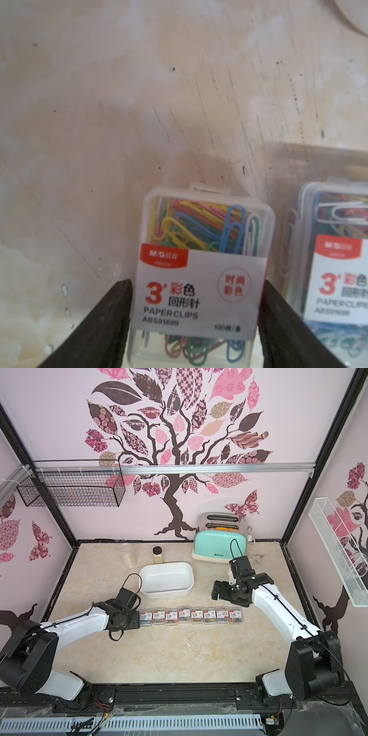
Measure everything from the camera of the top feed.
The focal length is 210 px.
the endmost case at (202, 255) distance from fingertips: 1.3 in
